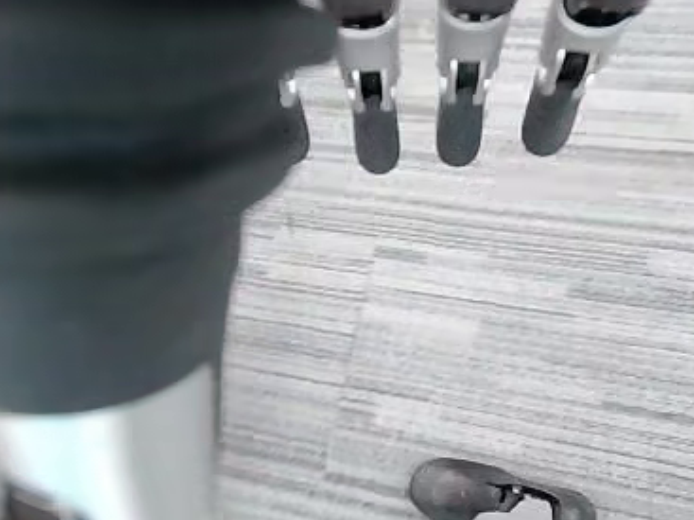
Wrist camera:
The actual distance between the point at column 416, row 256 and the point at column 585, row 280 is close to 19.5 cm.
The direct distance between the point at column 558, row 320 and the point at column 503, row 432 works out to 14.1 cm.
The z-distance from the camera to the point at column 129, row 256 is 6.6 cm.
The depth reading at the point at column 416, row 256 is 73.5 cm.
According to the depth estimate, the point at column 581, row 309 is 66.6 cm from the camera.
